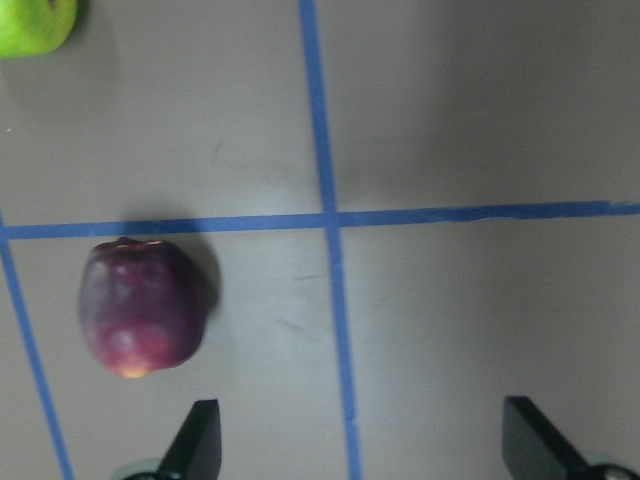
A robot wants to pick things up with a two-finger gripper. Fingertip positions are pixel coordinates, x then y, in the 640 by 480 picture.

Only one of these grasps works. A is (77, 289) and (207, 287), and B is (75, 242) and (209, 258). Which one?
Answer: A

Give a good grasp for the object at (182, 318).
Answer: [[78, 284], [212, 304]]

